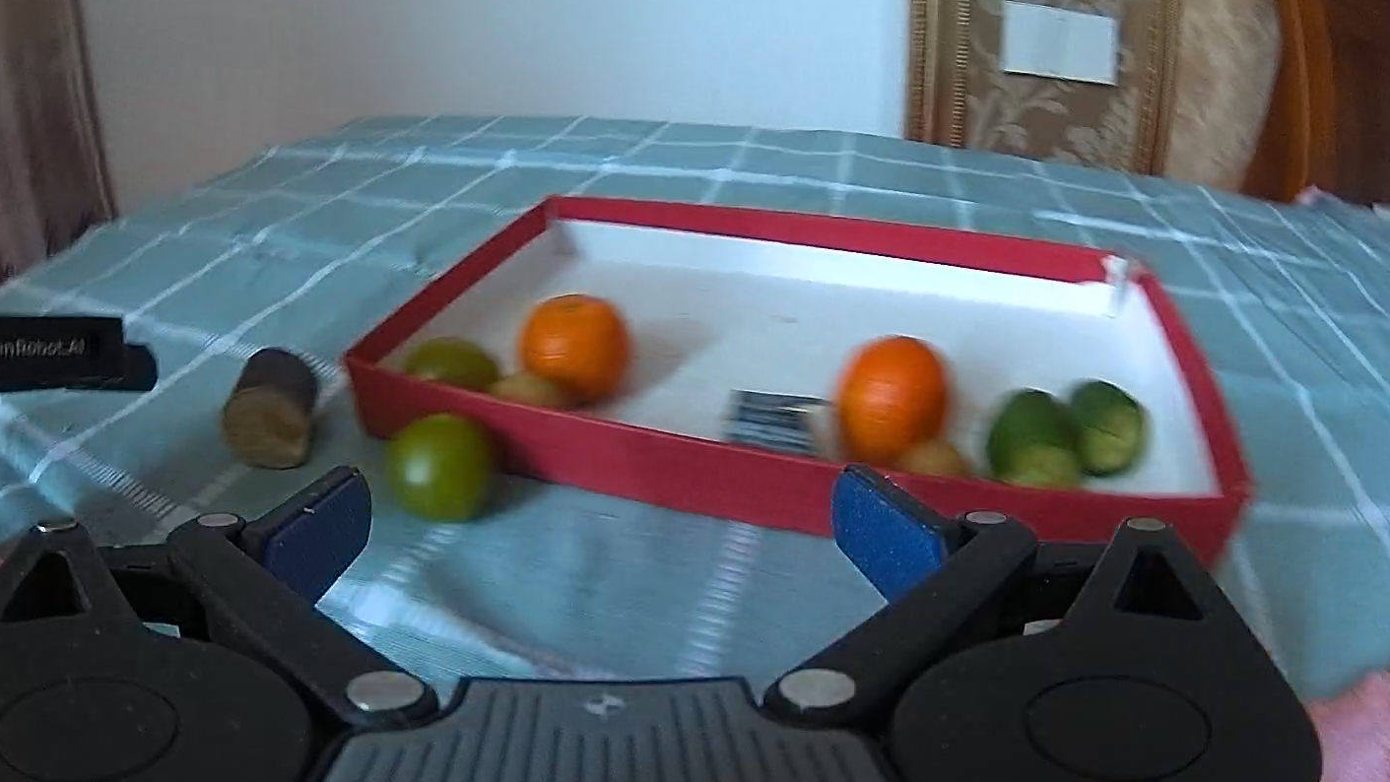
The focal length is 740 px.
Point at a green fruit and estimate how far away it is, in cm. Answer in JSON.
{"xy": [442, 457], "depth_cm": 20.4}
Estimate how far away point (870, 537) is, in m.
0.10
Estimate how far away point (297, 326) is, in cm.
33.5
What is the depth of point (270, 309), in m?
0.35
